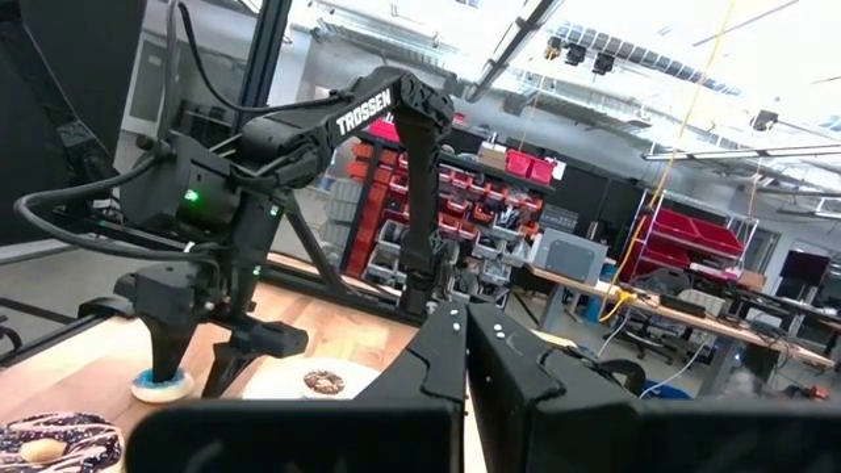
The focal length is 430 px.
How big is the sideways gap from the hand to the white plate located at [276, 382], and which way?

left 16.4 cm

How big is the sideways gap from the hand to the chocolate-drizzled donut located at [68, 442], and which way?

left 24.7 cm

How big is the sideways gap from the hand to the tiny brown donut located at [322, 380], and which way?

left 12.1 cm

In gripper-forward terms, how far away is the chocolate-drizzled donut located at [68, 442] from the tips?

11.9 cm

What forward advance puts the fingertips level with the tiny brown donut located at [322, 380]?

28.4 cm

